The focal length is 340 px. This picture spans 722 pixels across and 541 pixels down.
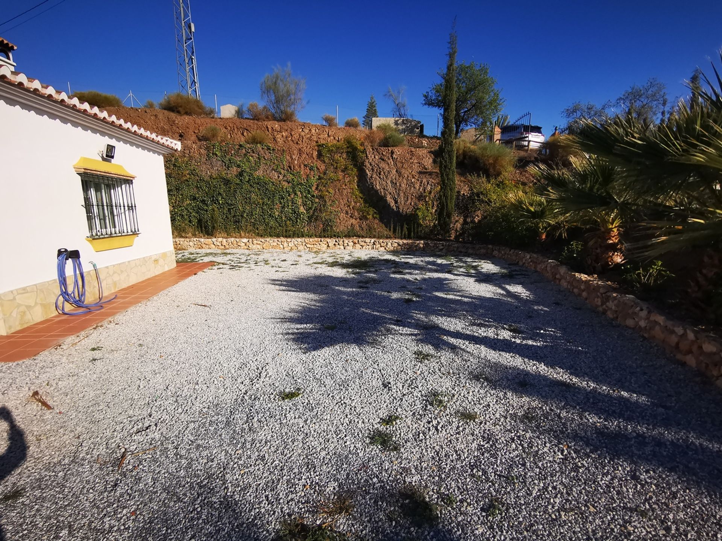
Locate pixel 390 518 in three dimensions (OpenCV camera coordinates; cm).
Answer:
(16, 131, 179)

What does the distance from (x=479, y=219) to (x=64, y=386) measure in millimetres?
11875

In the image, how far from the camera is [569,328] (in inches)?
176

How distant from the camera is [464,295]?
608 cm

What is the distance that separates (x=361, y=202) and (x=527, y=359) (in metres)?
11.6

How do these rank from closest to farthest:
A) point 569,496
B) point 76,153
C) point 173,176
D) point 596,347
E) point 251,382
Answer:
point 569,496 < point 251,382 < point 596,347 < point 76,153 < point 173,176

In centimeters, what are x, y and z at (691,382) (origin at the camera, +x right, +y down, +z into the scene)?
(298, 101, 307)

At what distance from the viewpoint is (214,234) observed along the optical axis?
13.0m

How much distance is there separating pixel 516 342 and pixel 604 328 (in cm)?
140

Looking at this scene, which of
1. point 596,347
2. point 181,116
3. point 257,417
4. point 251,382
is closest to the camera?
point 257,417

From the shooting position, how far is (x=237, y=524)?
1.77 m

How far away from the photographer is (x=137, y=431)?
2.51 meters

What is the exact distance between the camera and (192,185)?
13523 millimetres

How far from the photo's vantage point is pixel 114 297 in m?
5.90

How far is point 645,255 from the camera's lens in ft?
12.4

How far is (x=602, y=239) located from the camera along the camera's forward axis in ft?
19.6

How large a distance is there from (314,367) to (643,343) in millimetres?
3746

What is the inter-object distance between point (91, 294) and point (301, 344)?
4059 mm

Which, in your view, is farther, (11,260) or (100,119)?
(100,119)

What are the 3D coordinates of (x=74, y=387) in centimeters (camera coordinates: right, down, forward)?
(-263, 107, 312)

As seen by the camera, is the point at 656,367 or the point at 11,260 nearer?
the point at 656,367

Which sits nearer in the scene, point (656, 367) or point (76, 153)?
point (656, 367)

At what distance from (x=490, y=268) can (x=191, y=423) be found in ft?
25.0
